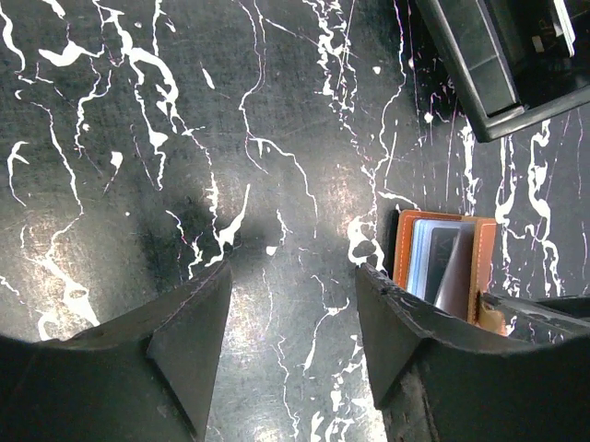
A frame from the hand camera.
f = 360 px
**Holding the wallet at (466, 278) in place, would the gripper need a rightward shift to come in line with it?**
Yes.

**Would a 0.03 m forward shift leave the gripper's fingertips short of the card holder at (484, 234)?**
Yes.

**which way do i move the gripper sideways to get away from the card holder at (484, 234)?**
left

